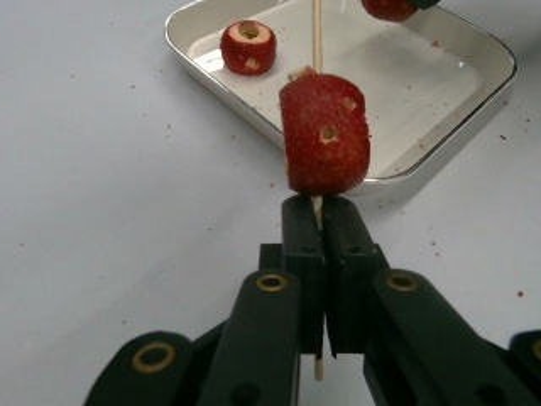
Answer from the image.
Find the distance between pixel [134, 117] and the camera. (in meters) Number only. 0.177
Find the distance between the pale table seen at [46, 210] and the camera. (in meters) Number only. 0.146
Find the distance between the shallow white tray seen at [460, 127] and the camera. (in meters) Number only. 0.162
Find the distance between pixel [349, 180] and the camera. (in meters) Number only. 0.084
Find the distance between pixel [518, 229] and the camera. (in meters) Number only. 0.156
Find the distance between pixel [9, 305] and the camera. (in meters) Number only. 0.125
